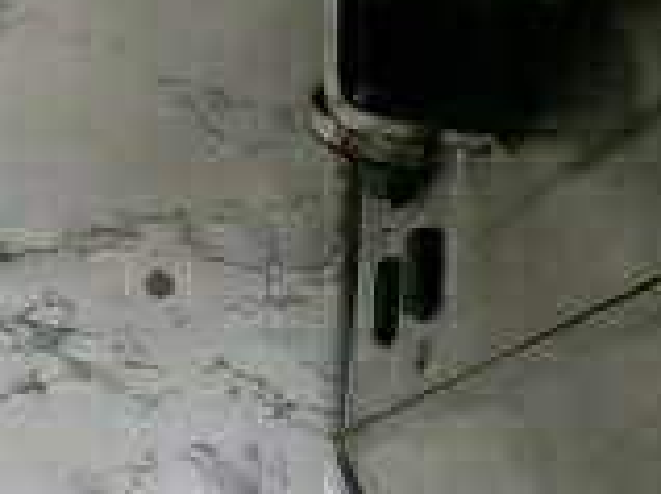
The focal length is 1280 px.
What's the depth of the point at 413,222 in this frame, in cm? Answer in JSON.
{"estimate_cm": 22.8}
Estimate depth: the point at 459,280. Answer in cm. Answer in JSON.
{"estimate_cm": 20.7}
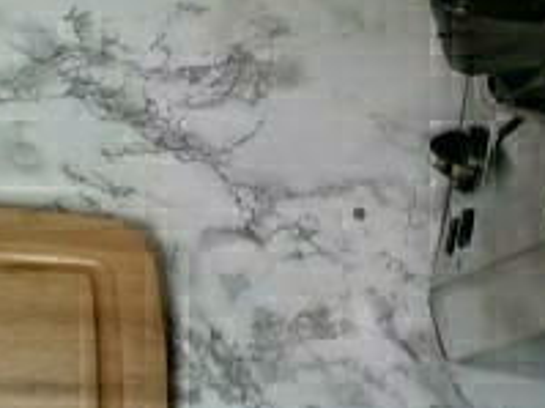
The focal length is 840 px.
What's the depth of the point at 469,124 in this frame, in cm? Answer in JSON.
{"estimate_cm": 35.7}
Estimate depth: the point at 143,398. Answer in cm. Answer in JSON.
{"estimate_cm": 34.0}
